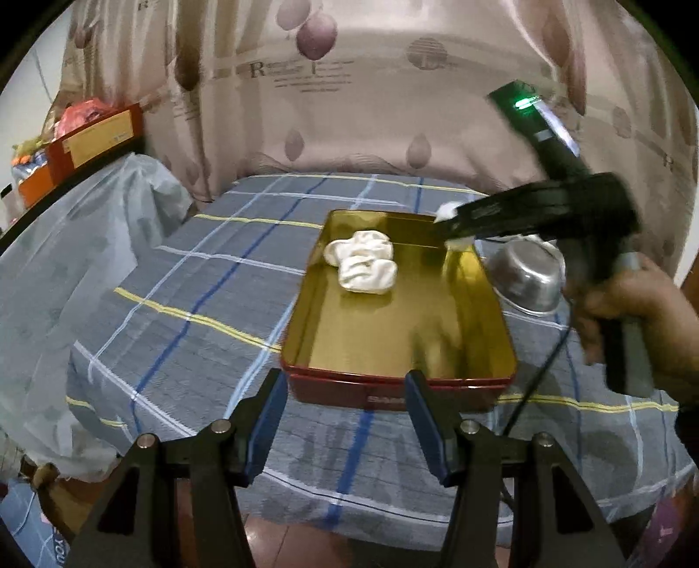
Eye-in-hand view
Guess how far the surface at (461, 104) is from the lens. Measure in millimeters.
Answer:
Approx. 392mm
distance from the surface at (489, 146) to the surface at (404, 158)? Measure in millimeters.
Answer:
Approx. 193mm
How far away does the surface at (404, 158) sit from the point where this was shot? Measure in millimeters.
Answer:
Approx. 520mm
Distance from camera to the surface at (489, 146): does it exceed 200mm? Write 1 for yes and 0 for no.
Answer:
1
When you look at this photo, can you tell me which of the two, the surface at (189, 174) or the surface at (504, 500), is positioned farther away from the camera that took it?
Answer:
The surface at (189, 174)
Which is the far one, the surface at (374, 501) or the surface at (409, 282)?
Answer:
The surface at (409, 282)
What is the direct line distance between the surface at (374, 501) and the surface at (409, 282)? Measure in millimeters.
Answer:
Approx. 227mm
